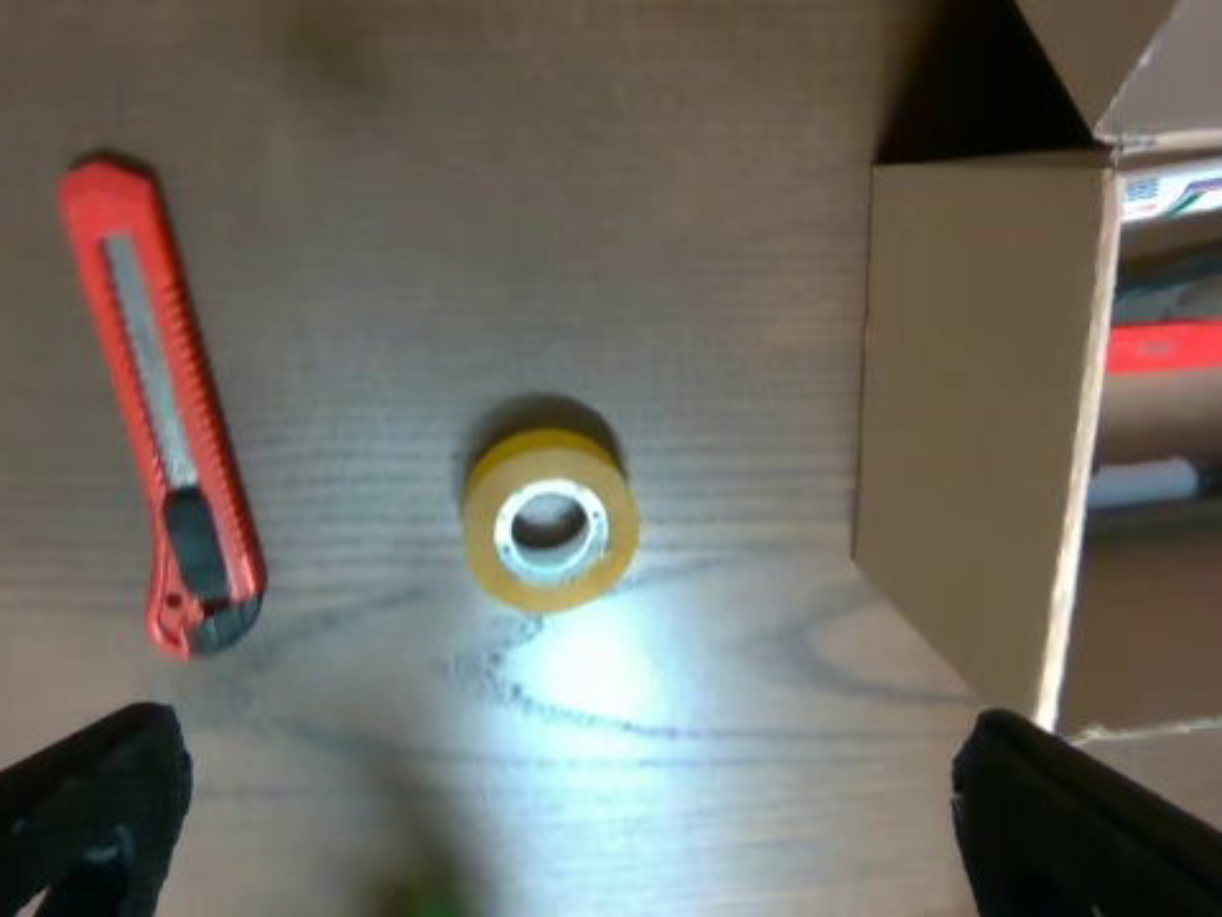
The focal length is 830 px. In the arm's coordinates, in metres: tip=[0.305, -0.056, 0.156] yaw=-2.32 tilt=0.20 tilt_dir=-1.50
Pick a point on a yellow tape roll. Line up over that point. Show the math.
Yellow tape roll: at (546, 520)
Spot straight below the gripper: (487, 400)
Offset right in the image ≈ 0.018 m
Offset up in the image ≈ -0.040 m
Image right, in the arm's axes = (cos(yaw), sin(yaw)) = (cos(-2.32), sin(-2.32)) = (-0.681, -0.732)
Image up, in the arm's axes = (-sin(yaw), cos(yaw)) = (0.732, -0.681)
Move = offset right * image right + offset up * image up = 0.018 * (-0.681, -0.732) + (-0.040) * (0.732, -0.681) = (-0.042, 0.014) m
Target = tip + move = (0.305, -0.056) + (-0.042, 0.014) = (0.263, -0.042) m
Distance to move = sqrt((-0.042)^2 + 0.014^2) = 0.044 m
Lined up already (within 0.02 m)? 0.044 >= 0.02, so no
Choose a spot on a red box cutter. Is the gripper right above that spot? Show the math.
Red box cutter: at (161, 472)
Spot straight below the gripper: (487, 400)
Offset right in the image ≈ -0.097 m
Offset up in the image ≈ -0.018 m
Image right, in the arm's axes = (cos(yaw), sin(yaw)) = (cos(-2.32), sin(-2.32)) = (-0.681, -0.732)
Image up, in the arm's axes = (-sin(yaw), cos(yaw)) = (0.732, -0.681)
Move = offset right * image right + offset up * image up = -0.097 * (-0.681, -0.732) + (-0.018) * (0.732, -0.681) = (0.053, 0.083) m
Target = tip + move = (0.305, -0.056) + (0.053, 0.083) = (0.358, 0.027) m
Distance to move = sqrt(0.053^2 + 0.083^2) = 0.098 m
Lined up (within 0.02 m)? 0.098 >= 0.02, so no
